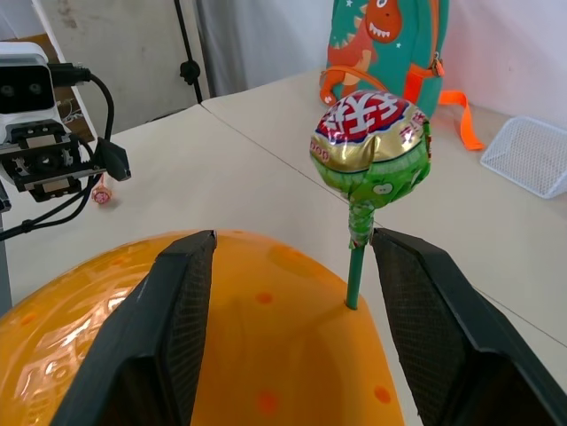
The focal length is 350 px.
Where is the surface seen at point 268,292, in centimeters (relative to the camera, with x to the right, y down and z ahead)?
(-0.3, 2.9, 12.3)

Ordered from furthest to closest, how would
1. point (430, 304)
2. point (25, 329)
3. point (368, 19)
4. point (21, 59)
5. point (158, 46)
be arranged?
1. point (158, 46)
2. point (368, 19)
3. point (21, 59)
4. point (25, 329)
5. point (430, 304)

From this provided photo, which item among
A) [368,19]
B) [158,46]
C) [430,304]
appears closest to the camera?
[430,304]

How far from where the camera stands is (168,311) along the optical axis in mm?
62

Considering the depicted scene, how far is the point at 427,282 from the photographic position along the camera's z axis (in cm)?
7.0

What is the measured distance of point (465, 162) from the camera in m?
0.529

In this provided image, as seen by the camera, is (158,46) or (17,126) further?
(158,46)

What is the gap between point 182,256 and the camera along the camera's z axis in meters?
0.076

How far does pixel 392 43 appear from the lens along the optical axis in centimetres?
56.6

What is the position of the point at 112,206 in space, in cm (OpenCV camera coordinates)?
(-23.5, -0.6, 49.7)

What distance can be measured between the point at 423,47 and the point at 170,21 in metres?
0.763

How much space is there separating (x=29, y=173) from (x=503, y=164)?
57.9 cm

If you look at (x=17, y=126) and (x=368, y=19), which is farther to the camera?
(x=368, y=19)

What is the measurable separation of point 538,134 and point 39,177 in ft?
2.003

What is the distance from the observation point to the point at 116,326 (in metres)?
0.061

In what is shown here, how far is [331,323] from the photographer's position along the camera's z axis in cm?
11.7

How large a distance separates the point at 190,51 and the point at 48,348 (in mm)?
1088

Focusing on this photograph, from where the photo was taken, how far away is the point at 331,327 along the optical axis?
0.116 metres

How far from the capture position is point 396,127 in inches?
3.40

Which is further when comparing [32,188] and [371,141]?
[32,188]

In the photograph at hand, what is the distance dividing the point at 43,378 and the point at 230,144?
0.547 metres

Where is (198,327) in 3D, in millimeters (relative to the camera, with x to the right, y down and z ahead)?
(-18, 26, 79)

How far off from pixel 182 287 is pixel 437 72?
1.929 ft
